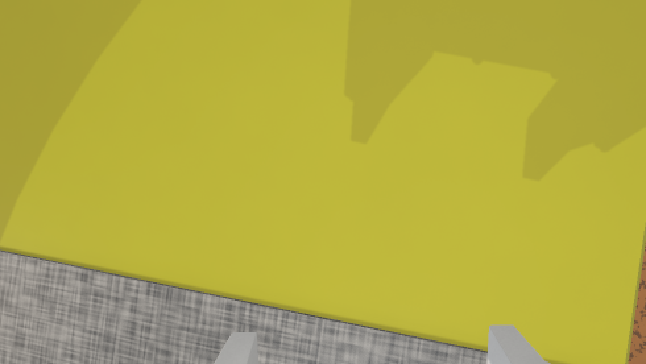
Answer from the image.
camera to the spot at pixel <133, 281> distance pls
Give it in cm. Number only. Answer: 28.5
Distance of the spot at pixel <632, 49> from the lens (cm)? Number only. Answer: 21.7
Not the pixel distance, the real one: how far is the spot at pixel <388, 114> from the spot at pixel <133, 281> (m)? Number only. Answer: 0.174
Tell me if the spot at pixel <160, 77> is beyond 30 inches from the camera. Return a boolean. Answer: false
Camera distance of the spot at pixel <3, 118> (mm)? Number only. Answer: 315
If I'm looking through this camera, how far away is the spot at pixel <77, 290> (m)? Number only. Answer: 0.295
